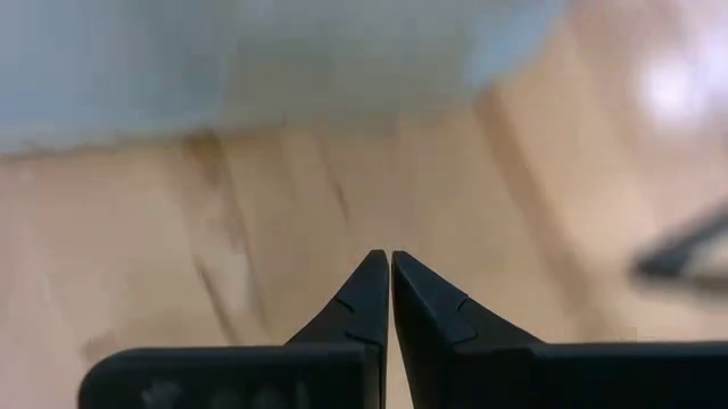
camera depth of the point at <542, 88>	6 inches
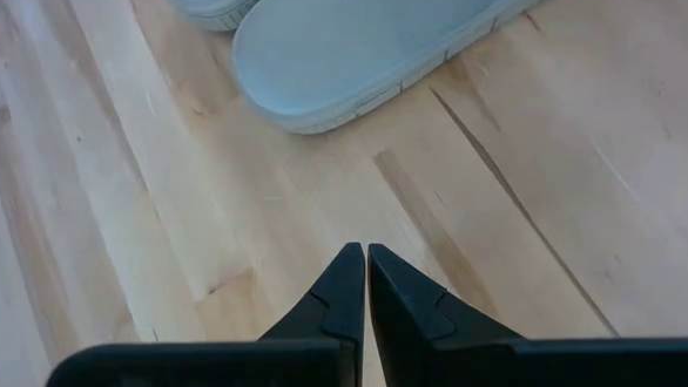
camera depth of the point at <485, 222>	7 inches
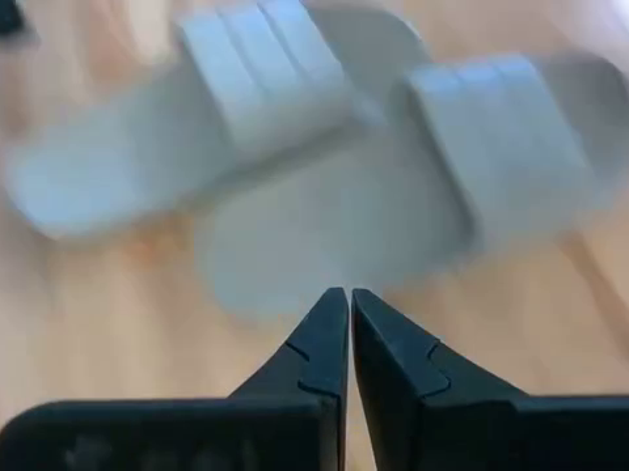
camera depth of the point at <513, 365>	8 inches
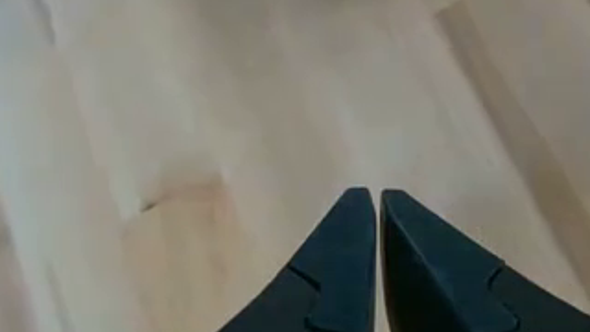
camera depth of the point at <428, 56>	7 inches
